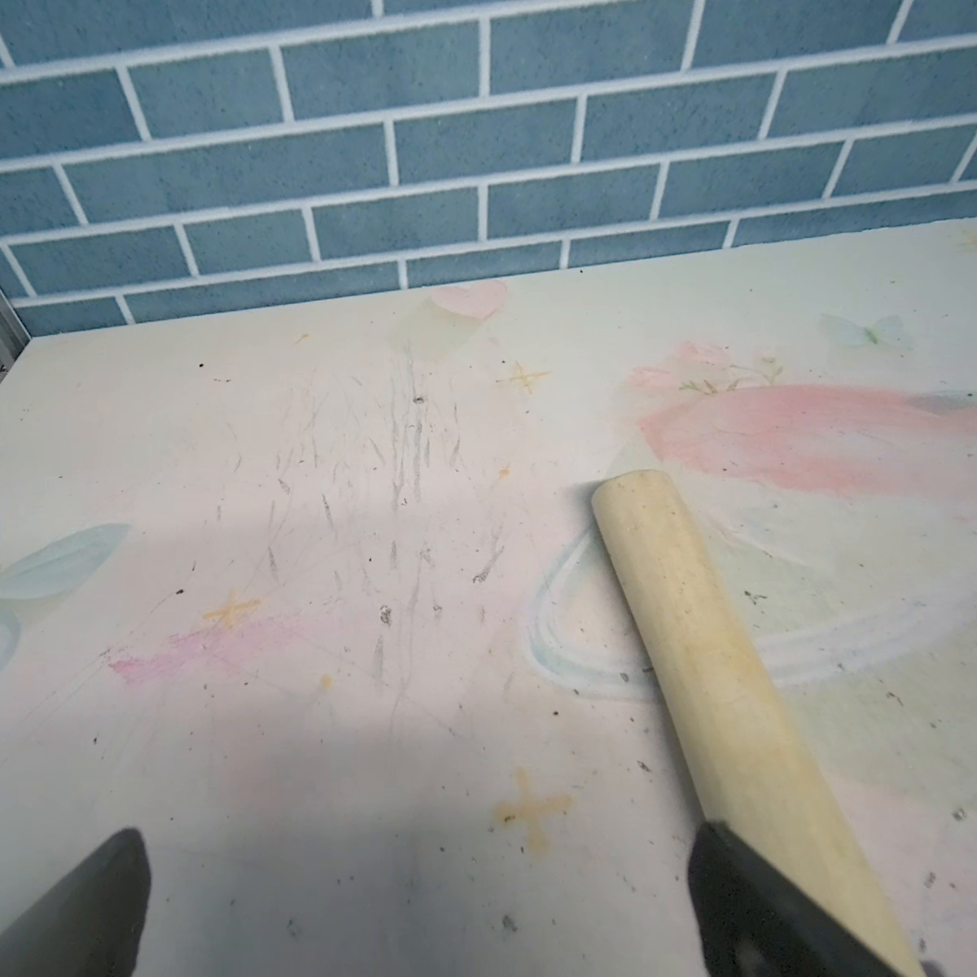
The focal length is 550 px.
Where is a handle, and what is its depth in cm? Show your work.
Location: (758, 778)
Edge pixels: (689, 766), (789, 715)
Size in pixels = √((789 − 689)² + (766 − 715)²) = 112 px
True size ≈ 3.3 cm
Depth = focal length × true size ÷ size in pixels = 550 × 3.3 ÷ 112 = 16.2 cm
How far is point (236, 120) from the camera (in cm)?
31.8
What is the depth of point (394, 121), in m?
0.329
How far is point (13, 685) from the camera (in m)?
0.213
